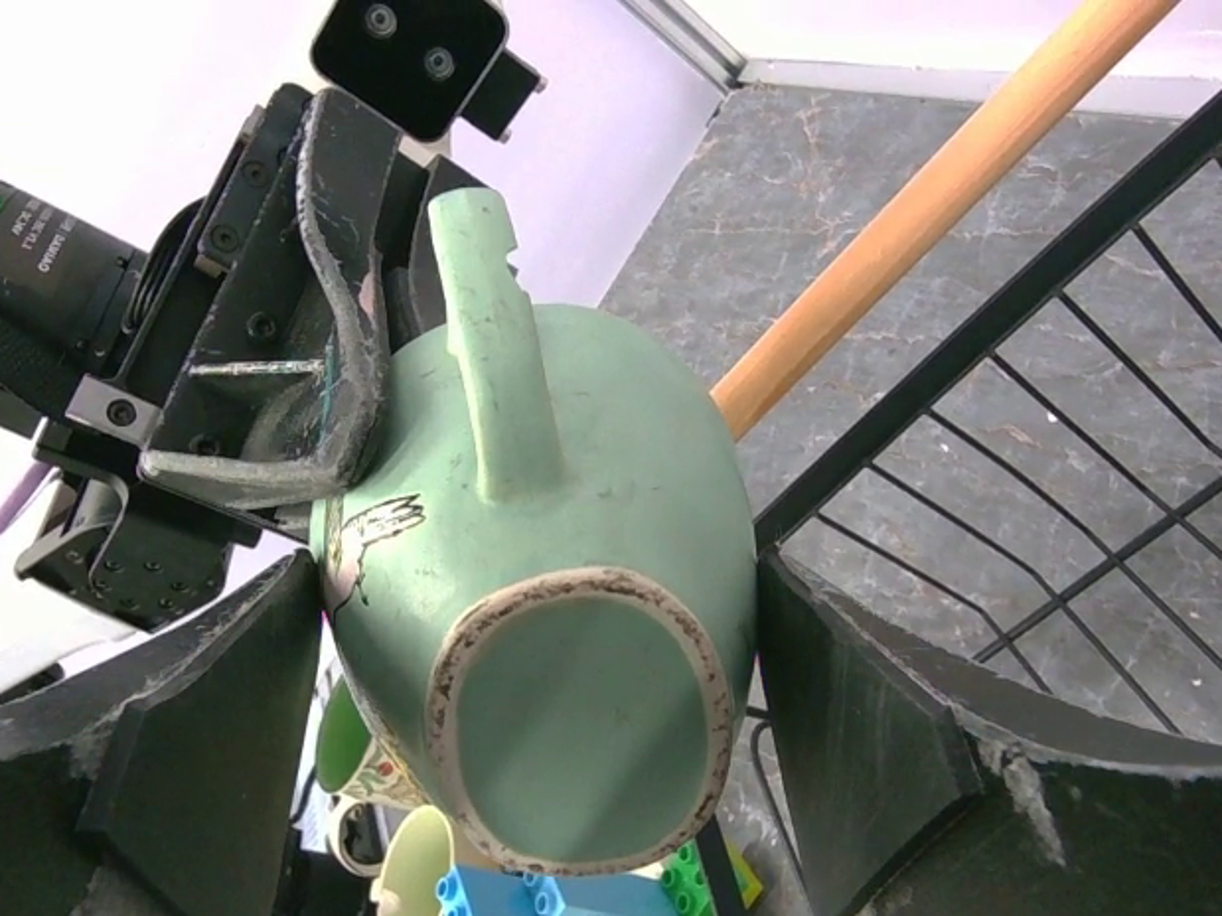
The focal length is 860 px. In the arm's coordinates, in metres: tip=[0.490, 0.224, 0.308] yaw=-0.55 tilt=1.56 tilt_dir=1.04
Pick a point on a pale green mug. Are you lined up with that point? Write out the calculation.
Pale green mug: pixel (534, 547)
Going straight down, the gripper lands at: (1164, 859)
Offset right in the picture ≈ 0.025 m, ignoring height (the point only appears left of the landing spot because of the viewpoint)
Offset up in the picture ≈ -0.018 m, ignoring height (the point only appears above the landing spot because of the viewpoint)
Picture right, in the arm's axes = (cos(yaw), sin(yaw)) = (cos(-0.55), sin(-0.55)) = (0.853, -0.523)
Picture up, in the arm's axes = (-sin(yaw), cos(yaw)) = (0.523, 0.853)
Move = offset right · picture right + offset up · picture up = 0.025 · (0.853, -0.523) + (-0.018) · (0.523, 0.853) = (0.012, -0.028) m
Goal = tip + move = (0.490, 0.224) + (0.012, -0.028) = (0.502, 0.196) m
Length of the move = √(0.012² + (-0.028)²) = 0.030 m
Lined up (within 0.02 m)? 0.030 ≥ 0.02, so no
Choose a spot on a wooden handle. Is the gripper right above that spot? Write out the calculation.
Wooden handle: pixel (790, 350)
Going straight down, the gripper lands at: (1164, 859)
Offset right in the picture ≈ 0.006 m, ignoring height (the point only appears left of the landing spot because of the viewpoint)
Offset up in the picture ≈ 0.119 m
Picture right, in the arm's axes = (cos(yaw), sin(yaw)) = (cos(-0.55), sin(-0.55)) = (0.853, -0.523)
Picture up, in the arm's axes = (-sin(yaw), cos(yaw)) = (0.523, 0.853)
Move = offset right · picture right + offset up · picture up = 0.006 · (0.853, -0.523) + 0.119 · (0.523, 0.853) = (0.067, 0.098) m
Goal = tip + move = (0.490, 0.224) + (0.067, 0.098) = (0.557, 0.322) m
Length of the move = √(0.067² + 0.098²) = 0.119 m
Lined up (within 0.02 m)? 0.119 ≥ 0.02, so no
